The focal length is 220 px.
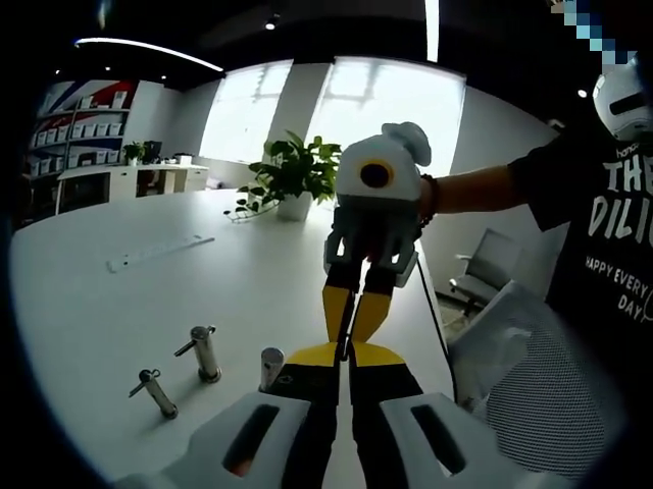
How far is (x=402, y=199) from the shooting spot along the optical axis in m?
0.172

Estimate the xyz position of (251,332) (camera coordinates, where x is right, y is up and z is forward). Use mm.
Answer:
(-117, -113, 256)

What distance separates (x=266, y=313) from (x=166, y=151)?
5.645 metres

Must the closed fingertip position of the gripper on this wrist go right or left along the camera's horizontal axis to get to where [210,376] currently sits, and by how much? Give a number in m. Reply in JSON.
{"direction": "left", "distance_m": 0.135}

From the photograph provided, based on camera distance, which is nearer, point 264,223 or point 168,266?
point 168,266

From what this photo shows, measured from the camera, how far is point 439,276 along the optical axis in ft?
7.616

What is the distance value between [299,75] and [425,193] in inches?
128.97

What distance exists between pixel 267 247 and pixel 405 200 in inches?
17.30

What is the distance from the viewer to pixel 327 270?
18.0 centimetres

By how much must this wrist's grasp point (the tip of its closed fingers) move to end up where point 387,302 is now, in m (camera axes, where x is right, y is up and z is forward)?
(0.031, 0.020, 0.032)

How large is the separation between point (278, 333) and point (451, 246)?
7.761 feet

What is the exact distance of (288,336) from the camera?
10.66 inches

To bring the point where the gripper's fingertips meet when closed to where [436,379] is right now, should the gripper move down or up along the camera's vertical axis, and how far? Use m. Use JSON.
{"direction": "down", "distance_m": 0.127}

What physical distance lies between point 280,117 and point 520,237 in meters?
3.517

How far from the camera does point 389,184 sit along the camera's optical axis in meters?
0.164

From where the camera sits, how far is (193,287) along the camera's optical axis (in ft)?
0.965

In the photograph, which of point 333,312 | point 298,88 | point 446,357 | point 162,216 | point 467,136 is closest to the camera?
point 333,312

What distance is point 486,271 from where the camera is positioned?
1760mm

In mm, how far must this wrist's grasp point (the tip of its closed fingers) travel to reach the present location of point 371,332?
29

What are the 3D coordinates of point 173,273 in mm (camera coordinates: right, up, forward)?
(-299, -46, 305)

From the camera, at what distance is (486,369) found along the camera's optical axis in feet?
0.789

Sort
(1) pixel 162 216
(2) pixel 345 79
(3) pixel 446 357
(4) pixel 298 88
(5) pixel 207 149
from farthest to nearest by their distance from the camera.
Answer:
(5) pixel 207 149, (4) pixel 298 88, (2) pixel 345 79, (1) pixel 162 216, (3) pixel 446 357

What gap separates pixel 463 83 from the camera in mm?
1701

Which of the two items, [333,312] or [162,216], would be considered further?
[162,216]

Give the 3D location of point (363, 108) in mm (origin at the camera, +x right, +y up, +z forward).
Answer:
(303, 1725, 2261)

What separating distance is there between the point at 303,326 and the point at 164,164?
136.66 inches

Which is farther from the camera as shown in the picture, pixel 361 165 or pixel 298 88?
pixel 298 88
